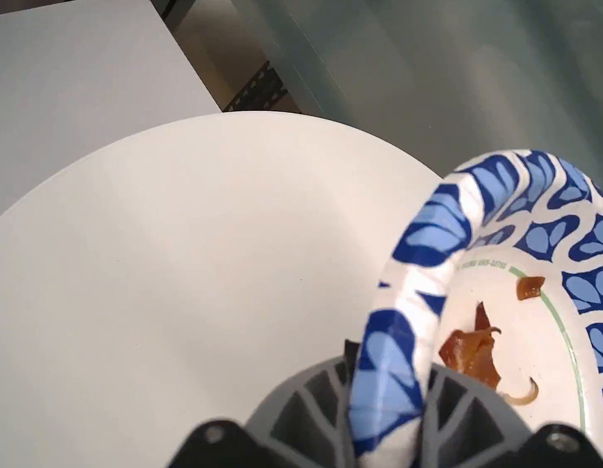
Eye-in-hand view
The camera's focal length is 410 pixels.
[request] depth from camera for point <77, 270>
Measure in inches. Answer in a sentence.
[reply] Point <77, 270> sits 10.6 in from the camera.
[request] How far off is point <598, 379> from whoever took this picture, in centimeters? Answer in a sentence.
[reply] Relative to the camera, point <598, 379> sits at a depth of 15.9 cm.
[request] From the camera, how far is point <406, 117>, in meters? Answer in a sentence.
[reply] Seen from the camera, point <406, 117> lies at a depth of 0.773 m.
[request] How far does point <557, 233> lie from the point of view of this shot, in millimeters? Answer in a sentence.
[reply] The camera is separated from point <557, 233> by 156 mm.
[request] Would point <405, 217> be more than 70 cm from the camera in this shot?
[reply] No
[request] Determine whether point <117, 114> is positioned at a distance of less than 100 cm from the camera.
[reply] Yes
